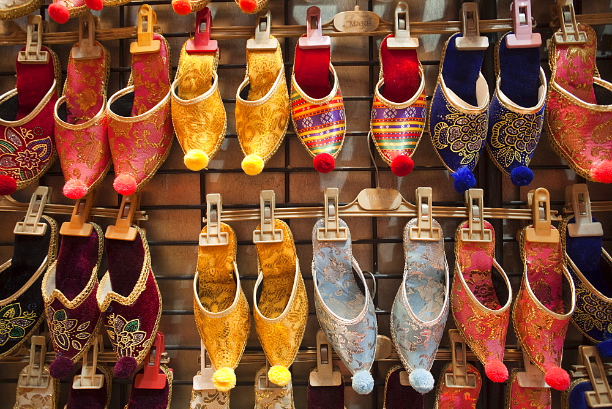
Estimate the camera's range to the pink embroidered slipper near 141,111. In m, please. Answer in JSON.
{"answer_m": 0.931}

How far away from the viewer does the light blue floral slipper near 345,305 sit (m)? Answer in JSON.
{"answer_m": 0.934}

What's the camera's distance to the gold brocade slipper near 221,308 (m)? Answer in JSON.
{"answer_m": 0.928}

